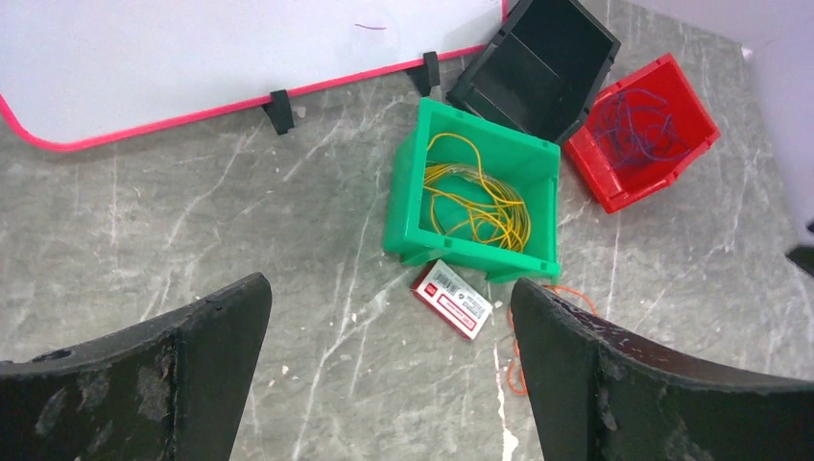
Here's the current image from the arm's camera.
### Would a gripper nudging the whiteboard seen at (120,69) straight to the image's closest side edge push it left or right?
left

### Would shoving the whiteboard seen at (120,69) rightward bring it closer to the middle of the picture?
yes

